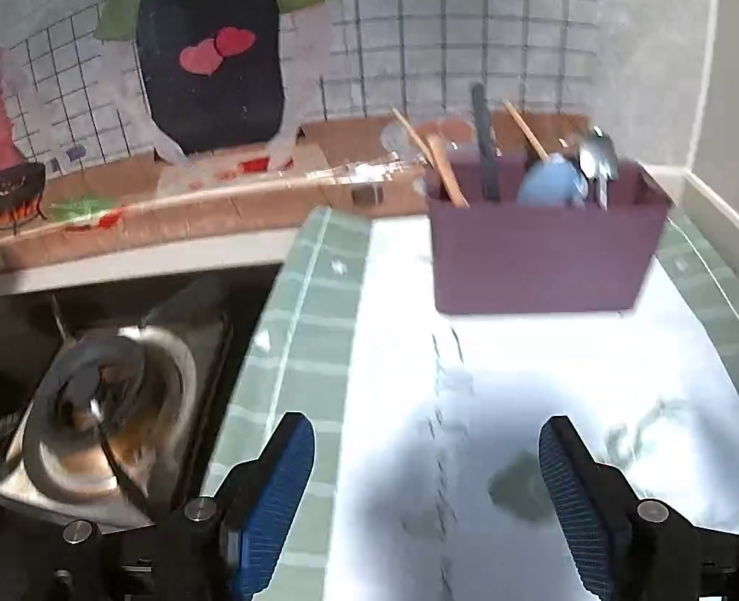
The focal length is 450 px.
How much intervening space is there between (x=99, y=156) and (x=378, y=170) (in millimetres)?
348

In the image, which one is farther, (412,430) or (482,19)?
(482,19)

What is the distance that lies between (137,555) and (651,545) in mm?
96

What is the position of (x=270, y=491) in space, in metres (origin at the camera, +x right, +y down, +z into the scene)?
(-0.022, 0.039, 0.086)

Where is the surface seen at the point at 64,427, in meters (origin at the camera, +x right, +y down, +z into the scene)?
(-0.228, 0.091, 0.264)

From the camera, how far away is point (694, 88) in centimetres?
36.6

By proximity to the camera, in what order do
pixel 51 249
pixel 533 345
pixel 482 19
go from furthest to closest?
pixel 51 249 → pixel 482 19 → pixel 533 345

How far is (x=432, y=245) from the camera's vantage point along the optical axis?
32.4 centimetres

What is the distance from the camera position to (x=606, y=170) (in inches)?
12.86

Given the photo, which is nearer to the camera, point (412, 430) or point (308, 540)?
point (308, 540)

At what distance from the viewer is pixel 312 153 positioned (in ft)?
1.507

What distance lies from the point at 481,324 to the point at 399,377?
0.083 m

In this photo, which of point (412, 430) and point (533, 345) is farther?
point (533, 345)

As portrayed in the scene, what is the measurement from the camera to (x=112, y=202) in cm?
49.6

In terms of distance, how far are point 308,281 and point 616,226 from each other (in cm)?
25.9

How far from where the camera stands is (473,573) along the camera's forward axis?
0.200 meters

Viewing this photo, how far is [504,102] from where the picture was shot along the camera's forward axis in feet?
1.351

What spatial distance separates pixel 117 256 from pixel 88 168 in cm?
12.1

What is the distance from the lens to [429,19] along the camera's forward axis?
36.4cm

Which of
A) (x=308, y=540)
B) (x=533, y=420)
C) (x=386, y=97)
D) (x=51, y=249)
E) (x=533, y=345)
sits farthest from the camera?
(x=51, y=249)

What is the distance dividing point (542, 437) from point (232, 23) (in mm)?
446

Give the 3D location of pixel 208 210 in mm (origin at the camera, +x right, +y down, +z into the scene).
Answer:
(-190, -104, 491)

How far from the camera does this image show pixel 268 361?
1.066 ft
